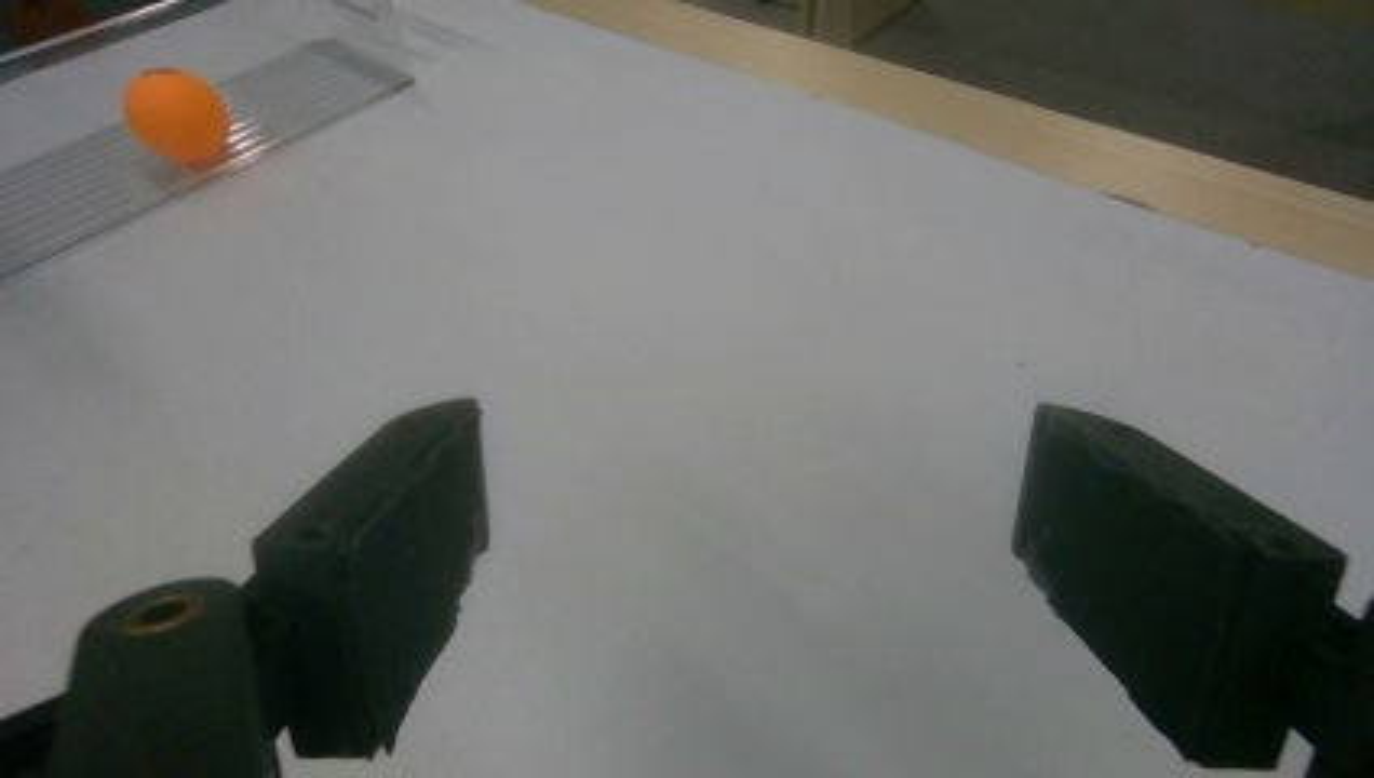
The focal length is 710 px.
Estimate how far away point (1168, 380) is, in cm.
23.4
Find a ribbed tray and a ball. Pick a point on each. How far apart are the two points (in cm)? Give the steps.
Ribbed tray: pixel (63, 196), depth ≈ 32.5 cm
Ball: pixel (179, 115), depth ≈ 31.5 cm
Gap across the image ≈ 7.0 cm
Depth gap = 32.5 − 31.5 = 1.0 cm
Total distance = √(gap across the image² + depth gap²) = √(7.0² + 1.0²) = 7.1 cm
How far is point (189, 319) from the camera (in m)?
0.270
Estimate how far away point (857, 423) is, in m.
0.227
